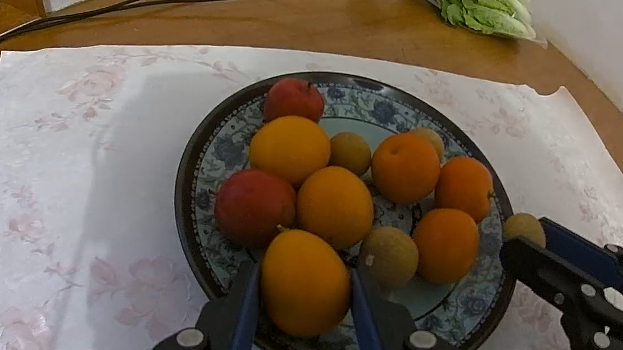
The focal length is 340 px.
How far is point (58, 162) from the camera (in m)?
0.157
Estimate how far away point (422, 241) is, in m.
0.141
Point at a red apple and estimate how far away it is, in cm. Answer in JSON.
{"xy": [292, 96], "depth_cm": 16.6}
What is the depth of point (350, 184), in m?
0.138
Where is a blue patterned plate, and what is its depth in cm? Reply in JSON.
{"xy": [461, 312], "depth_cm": 13.9}
